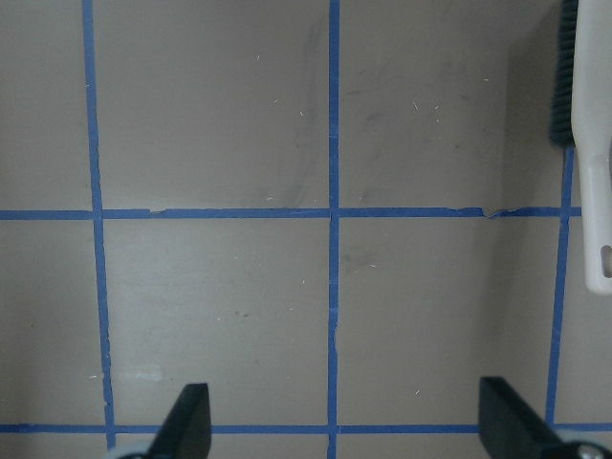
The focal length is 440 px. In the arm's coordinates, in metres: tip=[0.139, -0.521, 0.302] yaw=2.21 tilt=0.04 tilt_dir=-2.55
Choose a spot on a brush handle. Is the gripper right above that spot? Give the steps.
Brush handle: pixel (591, 91)
Going straight down, the gripper lands at: (321, 268)
Gap right in the picture ≈ 0.237 m
Gap up in the picture ≈ 0.160 m
Picture right, in the arm's axes = (cos(yaw), sin(yaw)) = (cos(2.21), sin(2.21)) = (-0.597, 0.803)
Picture up, in the arm's axes = (-sin(yaw), cos(yaw)) = (-0.803, -0.597)
Move = gap right × picture right + gap up × picture up = 0.237 × (-0.597, 0.803) + 0.160 × (-0.803, -0.597) = (-0.270, 0.095) m
New position = tip + move = (0.139, -0.521) + (-0.270, 0.095) = (-0.131, -0.426) m
Distance to move = √((-0.270)² + 0.095²) = 0.286 m
Lined up (within 0.02 m)? 0.286 ≥ 0.02, so no
